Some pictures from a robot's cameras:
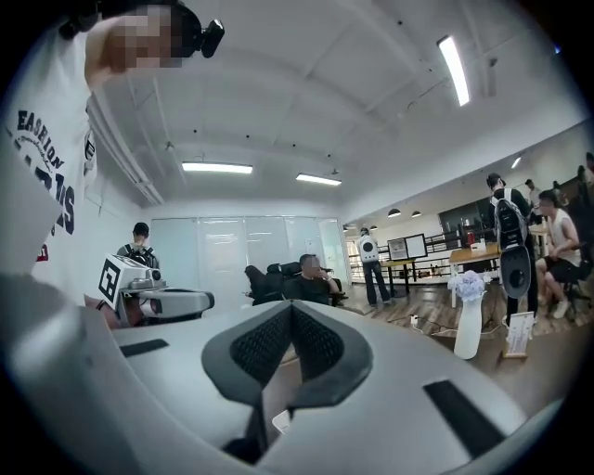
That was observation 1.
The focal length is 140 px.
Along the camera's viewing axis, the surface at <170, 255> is 2.47 m out.
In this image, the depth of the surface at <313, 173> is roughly 3.92 m.
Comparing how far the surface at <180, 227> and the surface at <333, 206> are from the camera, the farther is the surface at <333, 206>.
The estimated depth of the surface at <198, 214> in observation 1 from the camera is 2.91 m.
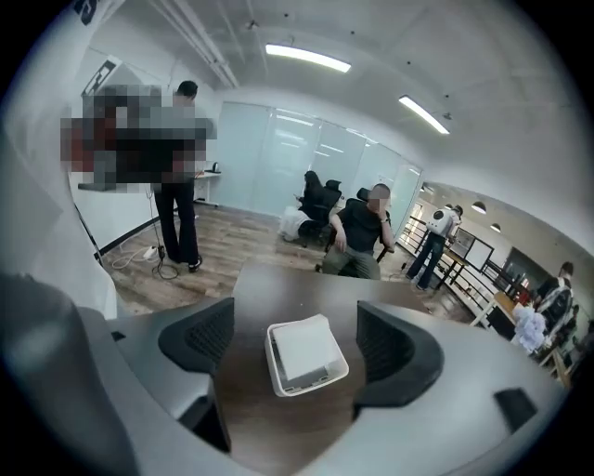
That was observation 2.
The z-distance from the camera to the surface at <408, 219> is 3.54 m.
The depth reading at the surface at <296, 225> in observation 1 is 4.00 m.
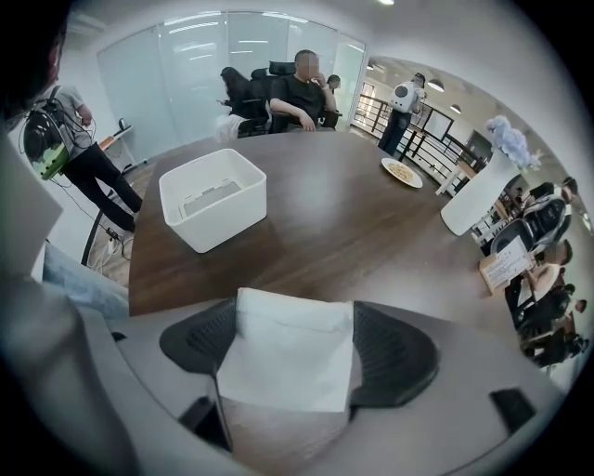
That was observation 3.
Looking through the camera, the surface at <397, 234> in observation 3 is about 0.23 m away.
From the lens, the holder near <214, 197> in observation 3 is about 0.23 m away.
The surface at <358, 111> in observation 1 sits 2.13 m from the camera.
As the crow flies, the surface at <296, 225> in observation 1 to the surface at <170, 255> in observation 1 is 3.23 m.
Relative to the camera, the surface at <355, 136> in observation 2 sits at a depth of 2.65 m.
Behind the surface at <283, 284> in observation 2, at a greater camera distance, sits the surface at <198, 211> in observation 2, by 2.17 m.
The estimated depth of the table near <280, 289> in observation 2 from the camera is 0.43 m.
